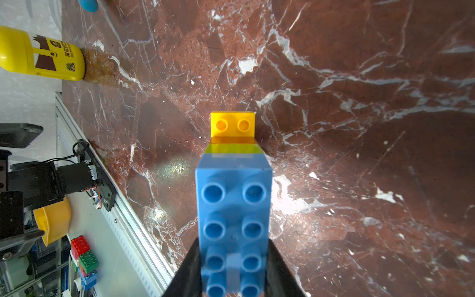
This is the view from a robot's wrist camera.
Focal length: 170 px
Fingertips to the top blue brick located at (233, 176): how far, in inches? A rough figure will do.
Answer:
2
